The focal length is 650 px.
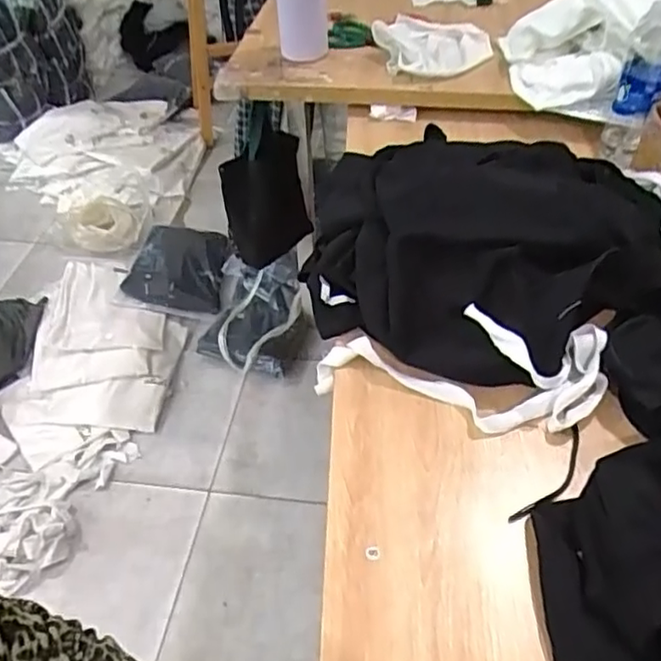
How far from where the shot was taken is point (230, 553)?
4.269ft

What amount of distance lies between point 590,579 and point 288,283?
1.36 metres

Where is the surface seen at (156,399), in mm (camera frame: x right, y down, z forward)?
(-415, 166, 1572)

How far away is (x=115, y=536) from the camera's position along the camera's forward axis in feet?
4.40

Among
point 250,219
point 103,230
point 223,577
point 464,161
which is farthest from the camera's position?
point 103,230

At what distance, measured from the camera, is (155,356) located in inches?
62.78

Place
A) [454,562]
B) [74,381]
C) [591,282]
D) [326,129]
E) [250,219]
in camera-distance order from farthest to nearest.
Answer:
[326,129] > [74,381] > [250,219] > [591,282] > [454,562]

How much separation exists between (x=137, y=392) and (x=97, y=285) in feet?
1.11

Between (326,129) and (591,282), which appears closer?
(591,282)

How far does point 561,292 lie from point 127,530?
1060 millimetres

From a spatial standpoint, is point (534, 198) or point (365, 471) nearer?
point (365, 471)

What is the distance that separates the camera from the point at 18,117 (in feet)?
7.24

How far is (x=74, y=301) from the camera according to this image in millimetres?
1637

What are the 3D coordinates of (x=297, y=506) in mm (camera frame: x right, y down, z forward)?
(-68, 369, 1374)

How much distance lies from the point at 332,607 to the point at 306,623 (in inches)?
30.54

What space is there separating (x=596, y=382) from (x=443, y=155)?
0.39 metres

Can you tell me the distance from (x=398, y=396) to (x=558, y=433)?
0.507ft

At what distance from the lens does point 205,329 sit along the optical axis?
172.5cm

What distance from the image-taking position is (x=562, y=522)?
0.54 meters

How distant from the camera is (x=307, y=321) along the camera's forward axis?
5.508 feet

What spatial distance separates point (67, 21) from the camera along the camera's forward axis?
2.14 meters

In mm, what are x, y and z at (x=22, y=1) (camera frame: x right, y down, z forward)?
(-958, -1025, 2036)
